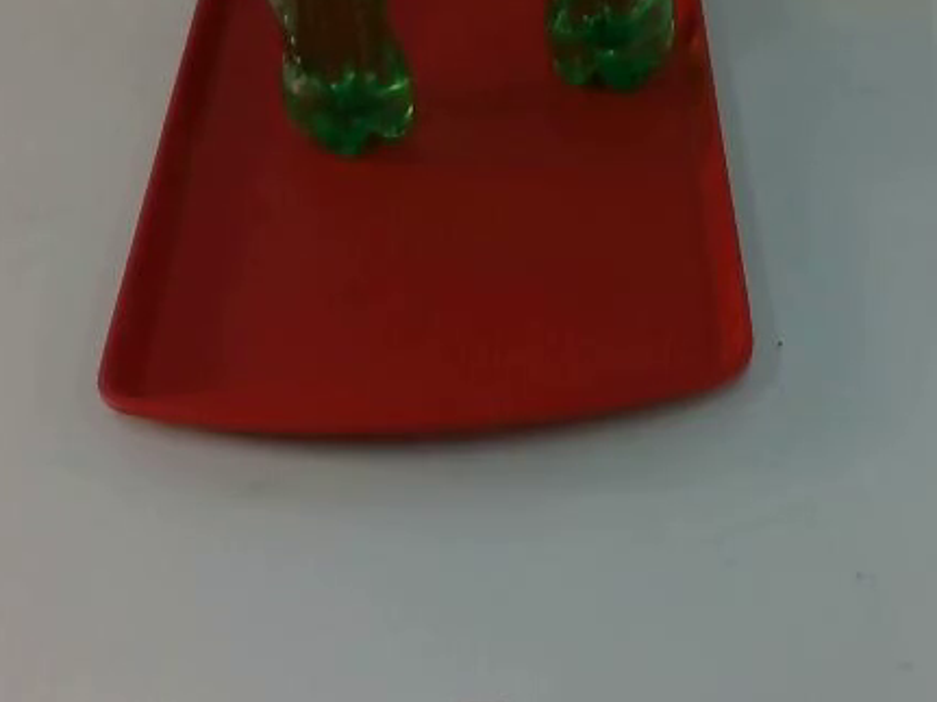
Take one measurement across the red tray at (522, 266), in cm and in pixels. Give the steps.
Physical size ≈ 25.7 cm
Edge pixels: (148, 188), (719, 125)
Apparent size = sqrt((719 - 148)^2 + (188 - 125)^2) = 574 px
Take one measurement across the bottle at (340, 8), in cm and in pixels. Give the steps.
Physical size ≈ 4.6 cm
Edge pixels: (278, 19), (385, 1)
Apparent size = sqrt((385 - 278)^2 + (19 - 1)^2) = 109 px
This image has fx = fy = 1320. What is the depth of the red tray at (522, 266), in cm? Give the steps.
Depth = focal length * physical size / apparent size = 1320 * 25.7 / 574 = 59.1 cm
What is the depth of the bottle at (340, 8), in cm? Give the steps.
Depth = focal length * physical size / apparent size = 1320 * 4.6 / 109 = 55.7 cm
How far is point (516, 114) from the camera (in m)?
0.63
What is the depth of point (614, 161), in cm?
60.3
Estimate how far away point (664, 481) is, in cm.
48.7
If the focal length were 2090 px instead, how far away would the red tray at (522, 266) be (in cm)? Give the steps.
Depth = focal length * physical size / apparent size = 2090 * 25.7 / 574 = 93.6 cm
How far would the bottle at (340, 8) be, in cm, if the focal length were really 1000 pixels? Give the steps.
Depth = focal length * physical size / apparent size = 1000 * 4.6 / 109 = 42.2 cm
